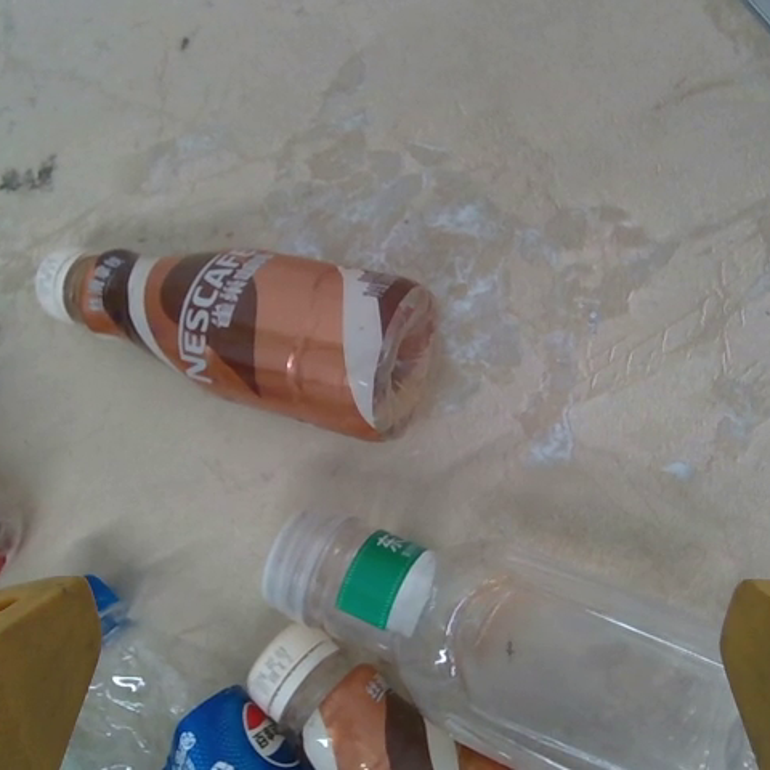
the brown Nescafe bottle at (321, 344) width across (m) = 0.051
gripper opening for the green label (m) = 0.017
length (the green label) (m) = 0.028
